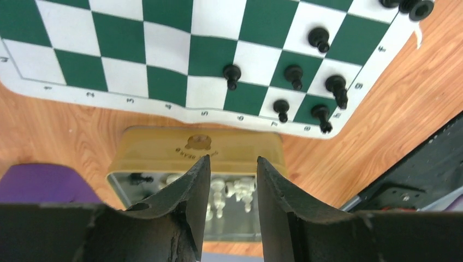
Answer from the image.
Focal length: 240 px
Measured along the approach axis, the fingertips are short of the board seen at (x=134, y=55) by 9.4 cm.
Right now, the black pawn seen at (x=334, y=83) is 12.3 cm from the gripper tips.
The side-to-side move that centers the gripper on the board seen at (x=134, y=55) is 8.4 cm left.
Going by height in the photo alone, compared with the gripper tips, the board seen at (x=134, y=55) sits higher.
